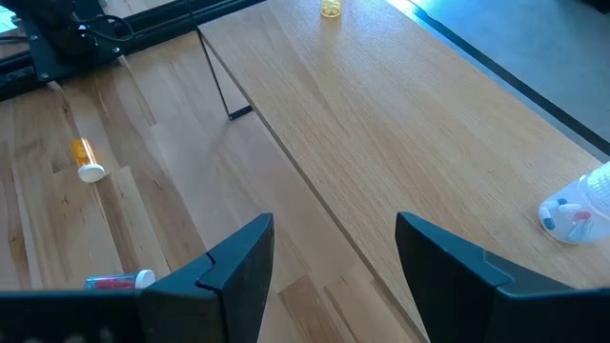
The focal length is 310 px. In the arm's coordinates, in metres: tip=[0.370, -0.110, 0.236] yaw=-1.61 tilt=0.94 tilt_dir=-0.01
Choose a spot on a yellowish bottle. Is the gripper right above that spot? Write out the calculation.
Yellowish bottle: at (91, 171)
Spot straight below the gripper: (329, 319)
Gap right in the picture ≈ -0.294 m
Gap up in the picture ≈ 0.163 m
Picture right, in the arm's axes = (cos(yaw), sin(yaw)) = (cos(-1.61), sin(-1.61)) = (-0.039, -0.999)
Picture up, in the arm's axes = (-sin(yaw), cos(yaw)) = (0.999, -0.039)
Move = gap right * picture right + gap up * picture up = -0.294 * (-0.039, -0.999) + 0.163 * (0.999, -0.039) = (0.174, 0.287) m
Goal = tip + move = (0.370, -0.110) + (0.174, 0.287) = (0.544, 0.177) m
Distance to move = sqrt(0.174^2 + 0.287^2) = 0.336 m
Lined up (within 0.02 m)? 0.336 >= 0.02, so no
